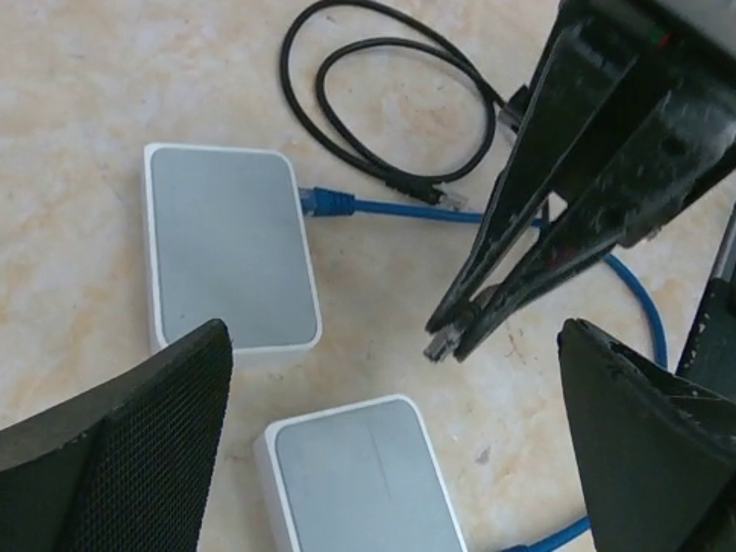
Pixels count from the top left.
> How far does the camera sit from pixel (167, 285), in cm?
That's 27.1 cm.
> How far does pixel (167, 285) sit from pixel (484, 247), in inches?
Approximately 5.2 in.
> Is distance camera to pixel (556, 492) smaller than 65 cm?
Yes
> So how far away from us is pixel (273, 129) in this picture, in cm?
35.6 cm from the camera.
